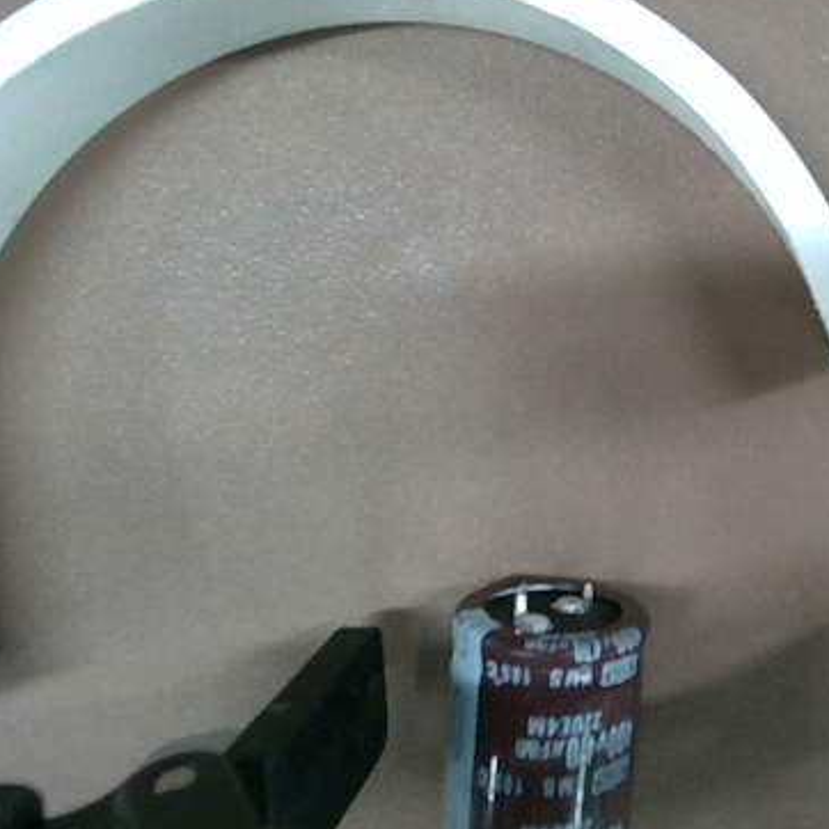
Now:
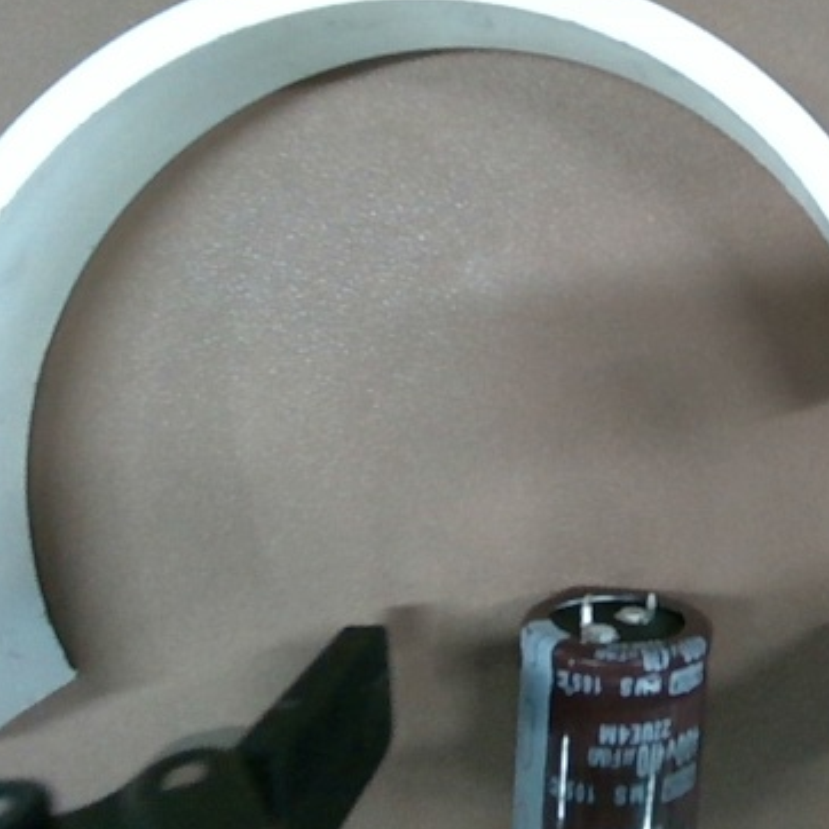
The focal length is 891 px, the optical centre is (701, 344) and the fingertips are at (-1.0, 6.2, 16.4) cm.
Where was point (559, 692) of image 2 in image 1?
[488, 682]
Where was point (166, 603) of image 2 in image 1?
[92, 587]
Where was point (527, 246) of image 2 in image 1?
[469, 227]
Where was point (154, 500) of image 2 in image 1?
[80, 481]
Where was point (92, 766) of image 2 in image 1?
[14, 753]
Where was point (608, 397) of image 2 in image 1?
[550, 383]
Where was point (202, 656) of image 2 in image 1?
[129, 641]
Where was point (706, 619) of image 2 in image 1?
[644, 610]
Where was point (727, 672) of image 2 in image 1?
[669, 664]
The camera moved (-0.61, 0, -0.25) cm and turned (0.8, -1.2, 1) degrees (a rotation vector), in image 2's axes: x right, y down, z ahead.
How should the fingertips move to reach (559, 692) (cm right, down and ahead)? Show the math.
In image 1: (488, 682)
Lens distortion: small
Corrected for the turn = (488, 682) rotated by (-0.8, 1.2, -1) degrees = (513, 698)
Disparity in x = 513 − 559 = -46 px
Pixels from centre = 513 − 701 = -188 px
Depth = (focal length × move right − pixels from centre × move ahead) ÷ disparity = (891 × (-0.61) − (-188) × (-0.25)) ÷ (-46) = (-543.51 − 47) ÷ (-46) = -590.51 ÷ (-46) = 12.8 cm
Right of the camera = (x − centre x) × depth ÷ focal length = (559 − 701) × 12.8 ÷ 891 = -2.0 cm
Down from the camera = (y − centre y) × depth ÷ focal length = (692 − 344) × 12.8 ÷ 891 = 5.0 cm
From the fingertips = (right, down, depth) − fingertips = (-2.0, 5.0, 12.8) − (-1.0, 6.2, 16.4) = (-1.0, -1.2, -3.6) cm
Would closing now pinch that exact spot? maybe
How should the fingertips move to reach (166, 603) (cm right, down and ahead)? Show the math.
In image 1: (92, 587)
Lens distortion: small
Corrected for the turn = (92, 587) rotated by (-0.8, 1.2, -1) degrees = (121, 607)
Disparity in x = 121 − 166 = -45 px
Pixels from centre = 121 − 701 = -580 px
Depth = (focal length × move right − pixels from centre × move ahead) ÷ disparity = (891 × (-0.61) − (-580) × (-0.25)) ÷ (-45) = (-543.51 − 145) ÷ (-45) = -688.51 ÷ (-45) = 15.3 cm
Right of the camera = (x − centre x) × depth ÷ focal length = (166 − 701) × 15.3 ÷ 891 = -9.2 cm
Down from the camera = (y − centre y) × depth ÷ focal length = (603 − 344) × 15.3 ÷ 891 = 4.4 cm
From the fingertips = (right, down, depth) − fingertips = (-9.2, 4.4, 15.3) − (-1.0, 6.2, 16.4) = (-8.2, -1.8, -1.1) cm
Would closing now pinch that exact spot? no
